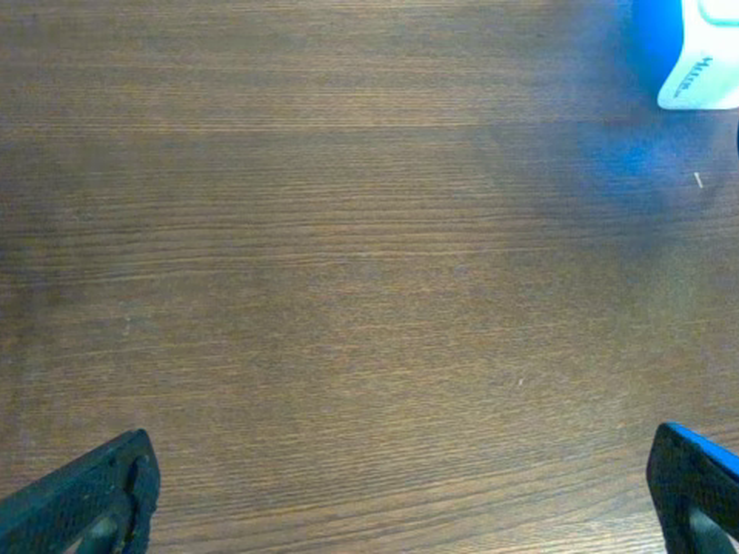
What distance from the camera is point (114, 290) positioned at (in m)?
0.322

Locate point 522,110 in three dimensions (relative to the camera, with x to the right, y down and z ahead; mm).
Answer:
(120, -131, 382)

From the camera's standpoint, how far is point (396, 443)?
292 mm

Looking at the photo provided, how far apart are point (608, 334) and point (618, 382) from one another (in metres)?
0.031

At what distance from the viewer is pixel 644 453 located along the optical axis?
0.291 m

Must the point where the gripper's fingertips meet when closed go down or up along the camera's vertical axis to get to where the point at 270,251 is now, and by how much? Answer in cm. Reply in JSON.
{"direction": "up", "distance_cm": 5.1}

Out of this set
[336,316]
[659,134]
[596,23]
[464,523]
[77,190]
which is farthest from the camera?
[596,23]

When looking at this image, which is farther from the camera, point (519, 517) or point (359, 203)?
point (359, 203)

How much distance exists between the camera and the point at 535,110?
382mm

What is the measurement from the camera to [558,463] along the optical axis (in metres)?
0.288

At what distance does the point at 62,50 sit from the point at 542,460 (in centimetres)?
44.5

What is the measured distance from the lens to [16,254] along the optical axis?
32.9 cm

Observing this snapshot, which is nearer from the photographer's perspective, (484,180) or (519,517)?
(519,517)

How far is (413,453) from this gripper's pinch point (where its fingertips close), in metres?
0.207

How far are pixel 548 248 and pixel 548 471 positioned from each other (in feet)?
0.480

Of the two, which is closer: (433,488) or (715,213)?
(433,488)

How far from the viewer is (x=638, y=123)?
381 mm

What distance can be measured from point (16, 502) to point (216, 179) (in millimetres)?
304

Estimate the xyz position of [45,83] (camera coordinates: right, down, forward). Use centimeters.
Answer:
(-23.4, -14.0, 37.7)

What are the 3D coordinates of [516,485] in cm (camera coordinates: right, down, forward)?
(8.6, 12.1, 28.4)

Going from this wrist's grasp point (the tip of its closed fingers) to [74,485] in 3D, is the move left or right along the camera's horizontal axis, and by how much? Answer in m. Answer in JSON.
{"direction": "left", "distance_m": 0.050}

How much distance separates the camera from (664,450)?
8.7 centimetres

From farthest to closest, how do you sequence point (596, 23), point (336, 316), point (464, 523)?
point (596, 23)
point (336, 316)
point (464, 523)

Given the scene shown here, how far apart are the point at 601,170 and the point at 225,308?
286 millimetres

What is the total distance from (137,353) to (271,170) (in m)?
0.147

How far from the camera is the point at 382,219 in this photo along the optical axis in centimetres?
34.5

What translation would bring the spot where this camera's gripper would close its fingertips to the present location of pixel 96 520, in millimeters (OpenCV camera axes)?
(-49, 4, -14)
